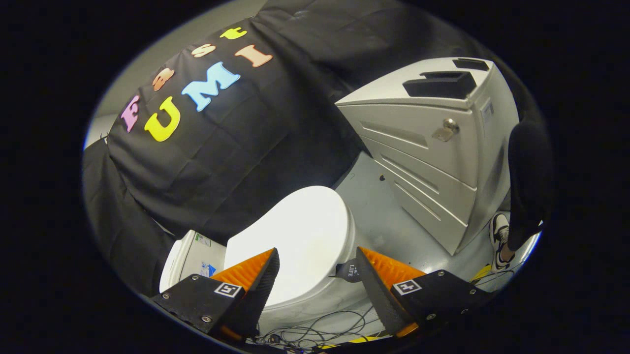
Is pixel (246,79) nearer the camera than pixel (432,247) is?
no
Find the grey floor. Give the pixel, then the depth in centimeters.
(379,206), 66.2 cm
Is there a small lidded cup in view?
no
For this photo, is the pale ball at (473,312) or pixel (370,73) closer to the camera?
not in this picture
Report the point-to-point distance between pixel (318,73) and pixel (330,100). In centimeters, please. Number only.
24.6
